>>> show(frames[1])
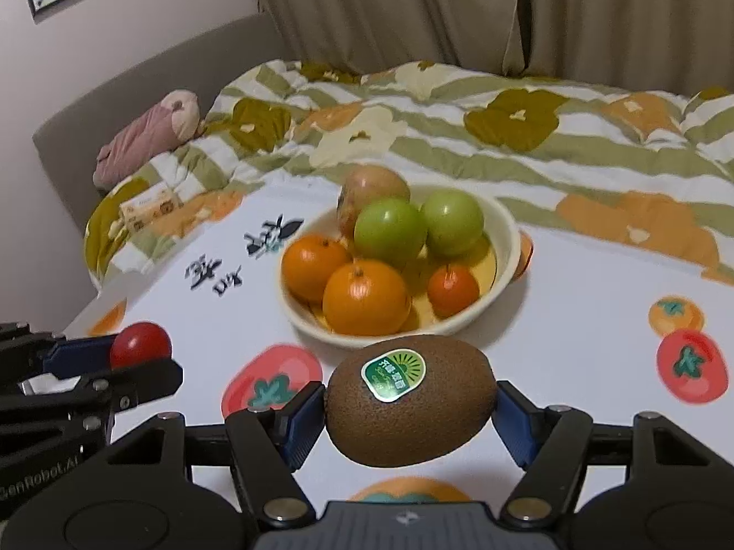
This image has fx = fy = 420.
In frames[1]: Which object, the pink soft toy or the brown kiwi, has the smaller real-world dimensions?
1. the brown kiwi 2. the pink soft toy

1

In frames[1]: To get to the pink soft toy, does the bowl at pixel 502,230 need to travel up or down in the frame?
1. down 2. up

2

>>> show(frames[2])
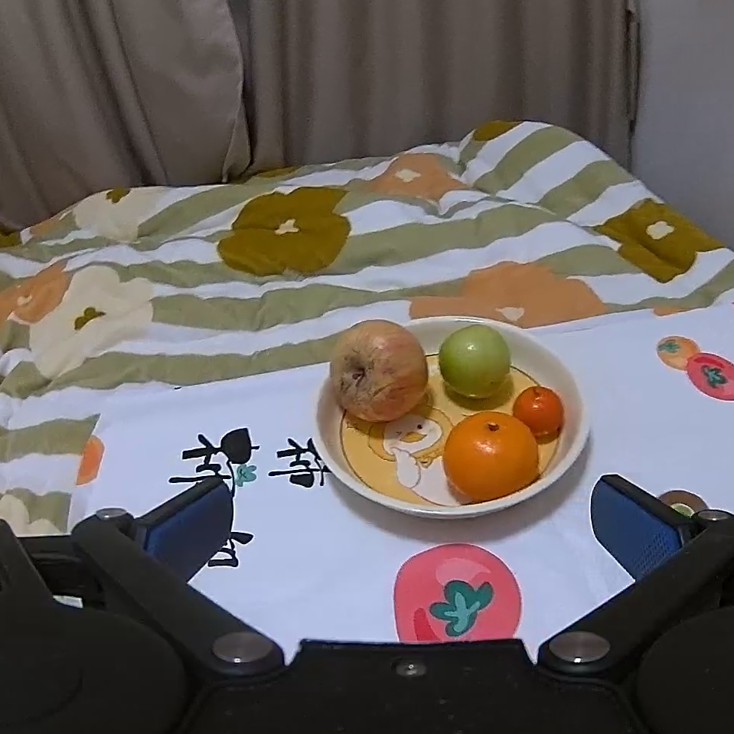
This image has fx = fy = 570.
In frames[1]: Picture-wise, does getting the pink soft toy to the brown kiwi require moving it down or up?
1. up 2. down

2

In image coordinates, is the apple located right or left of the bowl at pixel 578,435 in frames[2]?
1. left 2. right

1

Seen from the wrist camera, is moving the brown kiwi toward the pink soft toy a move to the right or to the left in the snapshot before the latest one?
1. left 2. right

1

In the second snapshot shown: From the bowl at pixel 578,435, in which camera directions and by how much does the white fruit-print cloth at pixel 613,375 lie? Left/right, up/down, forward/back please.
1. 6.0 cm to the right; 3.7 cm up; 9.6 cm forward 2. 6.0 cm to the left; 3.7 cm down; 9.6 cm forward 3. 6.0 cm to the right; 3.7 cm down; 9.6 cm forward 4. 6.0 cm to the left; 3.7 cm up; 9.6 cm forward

1

